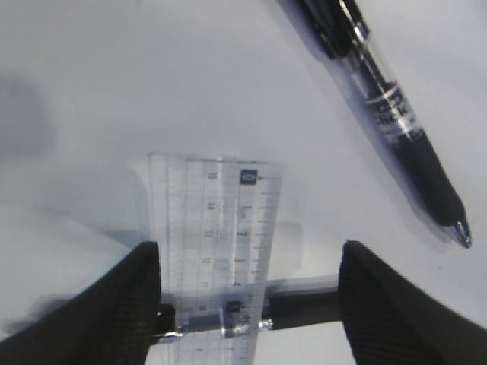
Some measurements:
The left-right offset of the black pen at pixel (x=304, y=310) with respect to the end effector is 2 cm right.
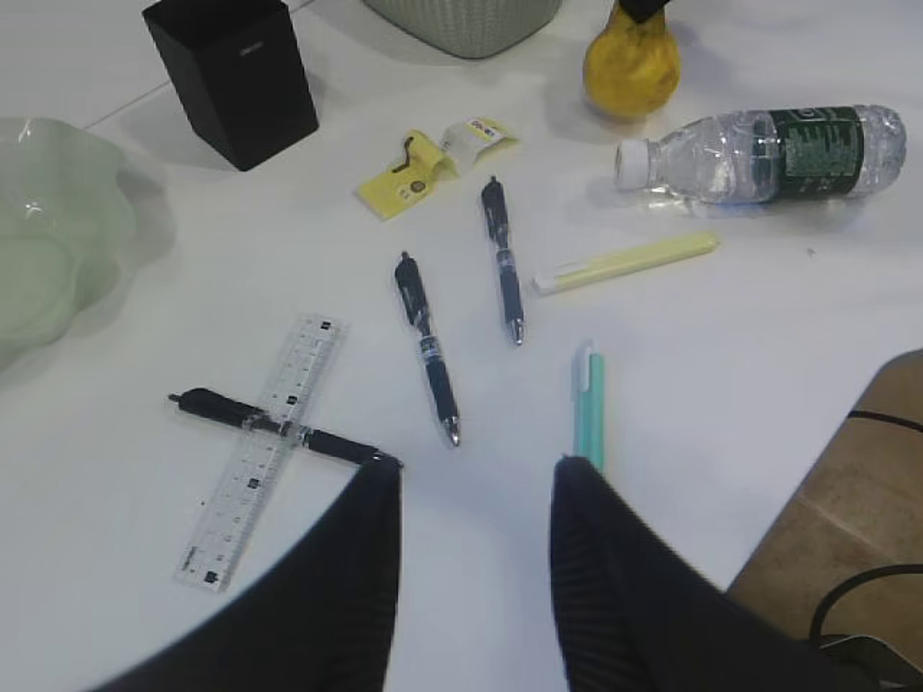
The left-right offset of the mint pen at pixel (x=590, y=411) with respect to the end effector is 7 cm right.
